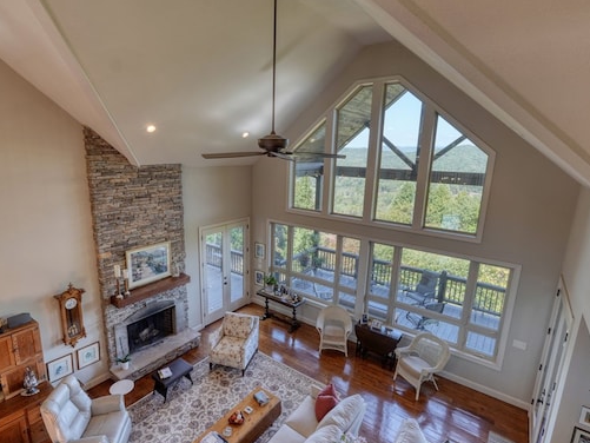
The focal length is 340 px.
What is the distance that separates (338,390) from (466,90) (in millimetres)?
4874

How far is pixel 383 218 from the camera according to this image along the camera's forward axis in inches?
261

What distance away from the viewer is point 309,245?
7.74m

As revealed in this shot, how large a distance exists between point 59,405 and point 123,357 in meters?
1.85

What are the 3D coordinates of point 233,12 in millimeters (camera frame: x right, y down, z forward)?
(-665, -2248, 3669)

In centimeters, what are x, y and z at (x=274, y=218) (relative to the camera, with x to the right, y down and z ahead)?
(-48, -7, 794)

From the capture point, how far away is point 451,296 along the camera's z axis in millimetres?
6202

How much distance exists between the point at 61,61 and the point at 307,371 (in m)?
5.84

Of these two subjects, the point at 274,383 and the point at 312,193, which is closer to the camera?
the point at 274,383

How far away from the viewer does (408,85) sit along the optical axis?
5.85 metres

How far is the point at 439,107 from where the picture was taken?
5675mm

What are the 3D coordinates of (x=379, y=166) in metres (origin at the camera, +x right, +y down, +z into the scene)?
(1.56, -1.02, 6.49)

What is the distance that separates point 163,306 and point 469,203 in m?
5.76

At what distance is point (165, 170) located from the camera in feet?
20.3

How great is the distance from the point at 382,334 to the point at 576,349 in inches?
127

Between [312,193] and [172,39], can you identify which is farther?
[312,193]

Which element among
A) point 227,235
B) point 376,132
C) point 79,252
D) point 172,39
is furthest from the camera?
point 227,235

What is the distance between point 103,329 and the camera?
5.68 m

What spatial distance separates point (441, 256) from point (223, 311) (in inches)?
192

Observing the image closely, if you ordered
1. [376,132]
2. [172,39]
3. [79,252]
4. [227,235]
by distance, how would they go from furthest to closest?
[227,235] → [376,132] → [79,252] → [172,39]

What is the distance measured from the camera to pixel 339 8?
4.32 metres

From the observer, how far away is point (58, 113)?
15.2ft

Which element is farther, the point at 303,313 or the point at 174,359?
the point at 303,313
